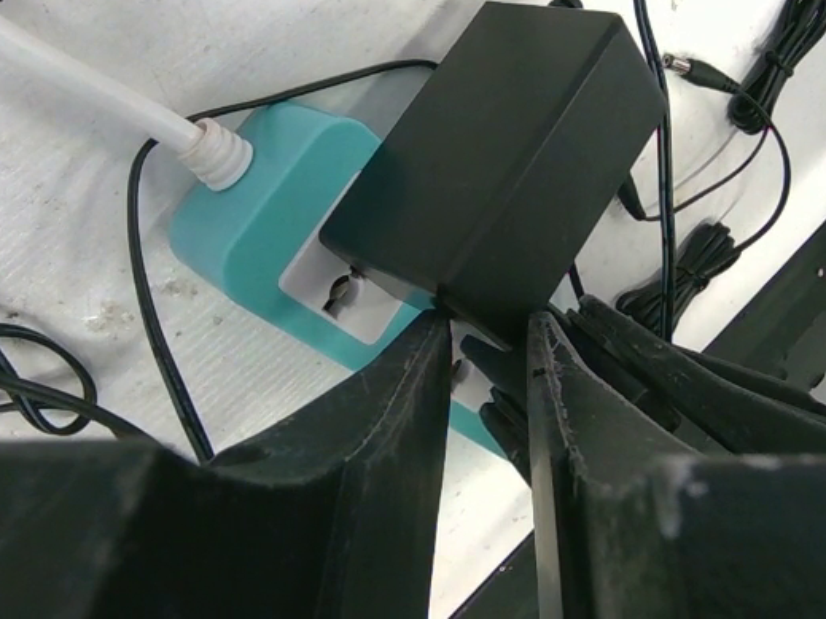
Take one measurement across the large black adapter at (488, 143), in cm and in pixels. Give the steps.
Physical size ≈ 4.8 cm
Opposite edges: (418, 96), (599, 217)
Apparent size = √((599 - 418)² + (217 - 96)²) = 218 px
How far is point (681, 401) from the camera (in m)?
0.156
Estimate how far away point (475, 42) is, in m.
0.155
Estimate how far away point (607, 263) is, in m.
0.277
